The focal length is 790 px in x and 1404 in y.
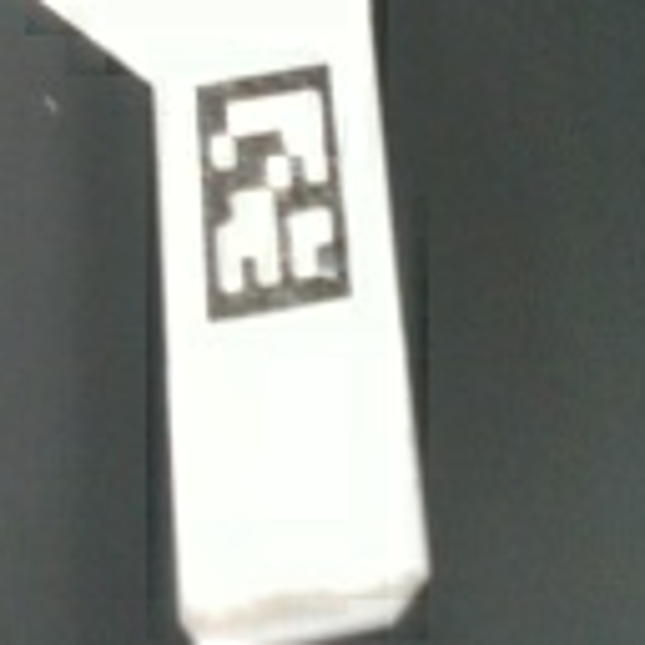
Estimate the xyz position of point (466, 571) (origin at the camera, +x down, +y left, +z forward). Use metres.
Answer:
(0.022, -0.023, 0.129)

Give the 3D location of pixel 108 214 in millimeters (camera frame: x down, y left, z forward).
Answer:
(-10, 37, 134)

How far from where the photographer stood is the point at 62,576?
0.124 meters

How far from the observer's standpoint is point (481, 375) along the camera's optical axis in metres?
0.134

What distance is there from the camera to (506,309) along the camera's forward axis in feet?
0.448

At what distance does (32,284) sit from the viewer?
5.17 inches

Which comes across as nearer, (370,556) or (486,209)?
(370,556)

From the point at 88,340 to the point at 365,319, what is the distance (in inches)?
2.05

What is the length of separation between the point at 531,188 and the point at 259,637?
0.208 ft

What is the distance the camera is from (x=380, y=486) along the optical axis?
10.0 cm

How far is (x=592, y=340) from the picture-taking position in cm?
13.7

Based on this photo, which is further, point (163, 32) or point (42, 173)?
point (42, 173)

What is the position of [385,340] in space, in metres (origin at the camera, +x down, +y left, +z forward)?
(0.001, -0.008, 0.103)

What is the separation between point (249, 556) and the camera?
9.7cm

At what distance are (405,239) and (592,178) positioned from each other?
0.110 ft

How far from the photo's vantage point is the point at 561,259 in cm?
13.9

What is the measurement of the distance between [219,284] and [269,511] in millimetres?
18

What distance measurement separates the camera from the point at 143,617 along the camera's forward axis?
124mm

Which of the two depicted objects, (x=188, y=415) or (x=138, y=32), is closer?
(x=188, y=415)
